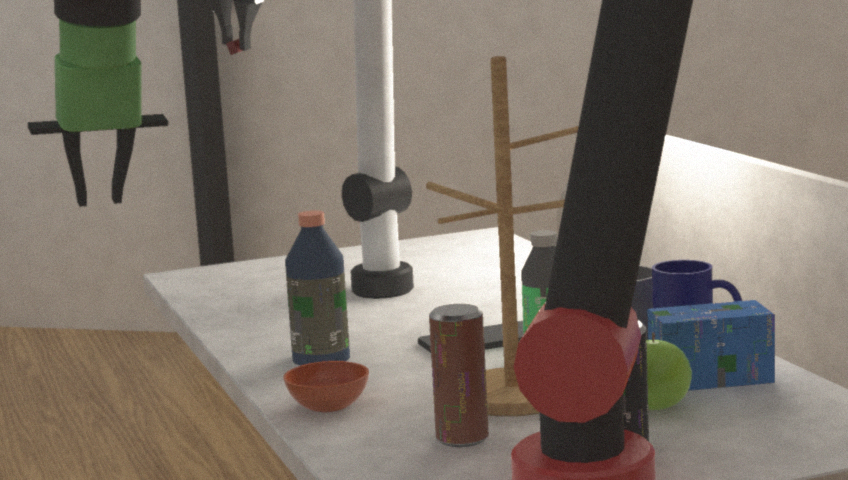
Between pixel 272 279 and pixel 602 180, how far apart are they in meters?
1.011

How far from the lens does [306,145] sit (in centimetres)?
475.7

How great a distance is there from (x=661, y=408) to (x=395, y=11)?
311.2 cm

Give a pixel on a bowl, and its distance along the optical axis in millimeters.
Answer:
(331,376), 1718 millimeters

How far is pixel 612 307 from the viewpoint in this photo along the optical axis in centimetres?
135.3

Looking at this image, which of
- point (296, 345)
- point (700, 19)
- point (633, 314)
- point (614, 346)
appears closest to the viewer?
point (614, 346)

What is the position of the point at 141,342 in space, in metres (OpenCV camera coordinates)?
(-0.890, 0.323, 4.936)

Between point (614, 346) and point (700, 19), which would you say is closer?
point (614, 346)

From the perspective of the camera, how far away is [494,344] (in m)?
1.859

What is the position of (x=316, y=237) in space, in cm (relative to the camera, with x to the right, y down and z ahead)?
(-12.4, -0.3, 181.1)

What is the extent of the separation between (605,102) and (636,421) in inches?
13.37

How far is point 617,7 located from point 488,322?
74.6 centimetres

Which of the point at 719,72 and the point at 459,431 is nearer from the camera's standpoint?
the point at 459,431

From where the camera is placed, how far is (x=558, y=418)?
1.362m

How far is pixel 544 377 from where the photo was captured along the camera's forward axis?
1.357 metres

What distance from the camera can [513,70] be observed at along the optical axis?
451.8 centimetres

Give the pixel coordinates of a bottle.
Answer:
(316, 294)

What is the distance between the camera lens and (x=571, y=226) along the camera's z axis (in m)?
1.346

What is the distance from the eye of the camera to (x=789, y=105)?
14.160 feet
